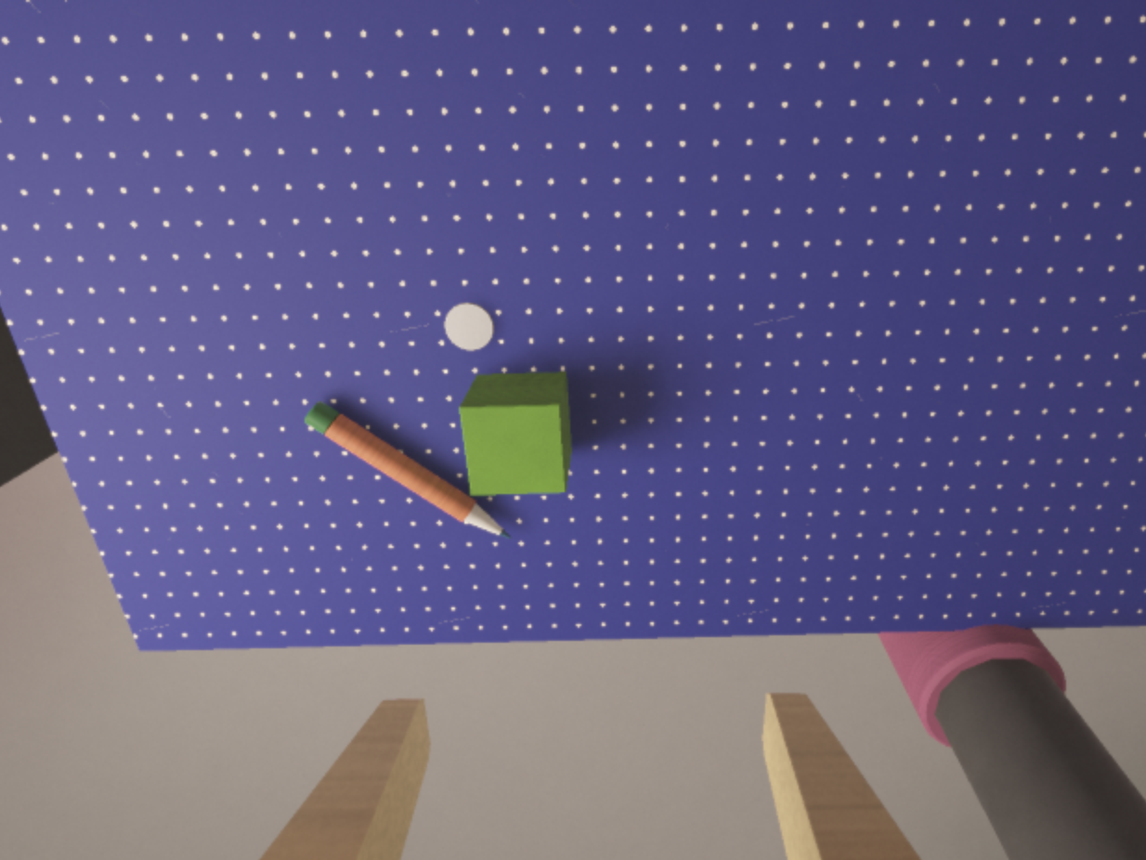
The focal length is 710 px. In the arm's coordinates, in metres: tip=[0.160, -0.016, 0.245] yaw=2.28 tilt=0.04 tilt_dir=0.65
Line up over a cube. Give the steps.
Cube: at (517, 433)
Where the gripper would land: (612, 277)
Error right in the image ≈ -0.044 m
Error up in the image ≈ -0.062 m
Image right, in the arm's axes = (cos(yaw), sin(yaw)) = (cos(2.28), sin(2.28)) = (-0.651, 0.759)
Image up, in the arm's axes = (-sin(yaw), cos(yaw)) = (-0.759, -0.651)
Move = error right × image right + error up × image up = -0.044 × (-0.651, 0.759) + (-0.062) × (-0.759, -0.651) = (0.076, 0.007) m
New position = tip + move = (0.160, -0.016) + (0.076, 0.007) = (0.236, -0.009) m
Distance to move = √(0.076² + 0.007²) = 0.076 m
Already lined up (within 0.02 m)? 0.076 ≥ 0.02, so no
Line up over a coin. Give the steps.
Coin: at (468, 325)
Where the gripper would land: (612, 277)
Error right in the image ≈ -0.071 m
Error up in the image ≈ -0.023 m
Image right, in the arm's axes = (cos(yaw), sin(yaw)) = (cos(2.28), sin(2.28)) = (-0.651, 0.759)
Image up, in the arm's axes = (-sin(yaw), cos(yaw)) = (-0.759, -0.651)
Move = error right × image right + error up × image up = -0.071 × (-0.651, 0.759) + (-0.023) × (-0.759, -0.651) = (0.064, -0.039) m
New position = tip + move = (0.160, -0.016) + (0.064, -0.039) = (0.224, -0.055) m
Distance to move = √(0.064² + (-0.039)²) = 0.075 m
Already lined up (within 0.02 m)? 0.075 ≥ 0.02, so no
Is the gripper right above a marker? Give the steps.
Marker: at (398, 467)
Where the gripper would land: (612, 277)
Error right in the image ≈ -0.113 m
Error up in the image ≈ -0.096 m
Image right, in the arm's axes = (cos(yaw), sin(yaw)) = (cos(2.28), sin(2.28)) = (-0.651, 0.759)
Image up, in the arm's axes = (-sin(yaw), cos(yaw)) = (-0.759, -0.651)
Move = error right × image right + error up × image up = -0.113 × (-0.651, 0.759) + (-0.096) × (-0.759, -0.651) = (0.146, -0.023) m
New position = tip + move = (0.160, -0.016) + (0.146, -0.023) = (0.306, -0.039) m
Distance to move = √(0.146² + (-0.023)²) = 0.148 m
Lined up (within 0.02 m)? 0.148 ≥ 0.02, so no
